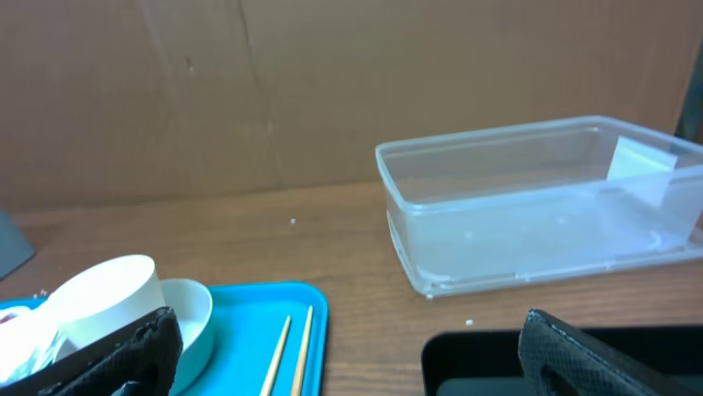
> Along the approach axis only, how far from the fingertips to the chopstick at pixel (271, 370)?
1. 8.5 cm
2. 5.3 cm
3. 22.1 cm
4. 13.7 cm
4.
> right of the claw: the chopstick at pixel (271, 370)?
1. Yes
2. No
2.
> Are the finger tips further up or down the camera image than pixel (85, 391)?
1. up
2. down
1.
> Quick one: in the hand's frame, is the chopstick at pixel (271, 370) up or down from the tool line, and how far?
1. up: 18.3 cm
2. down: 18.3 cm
2.
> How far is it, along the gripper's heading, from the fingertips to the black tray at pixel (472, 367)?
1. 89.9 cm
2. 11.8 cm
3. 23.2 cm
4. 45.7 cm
2.
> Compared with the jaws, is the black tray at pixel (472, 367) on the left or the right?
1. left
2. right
2.
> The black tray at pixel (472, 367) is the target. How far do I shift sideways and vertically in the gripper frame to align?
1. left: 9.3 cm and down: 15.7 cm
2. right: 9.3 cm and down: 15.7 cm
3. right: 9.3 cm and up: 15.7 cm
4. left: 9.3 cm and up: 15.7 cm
2.
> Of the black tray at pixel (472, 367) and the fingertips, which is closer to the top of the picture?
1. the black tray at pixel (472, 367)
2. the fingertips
2.
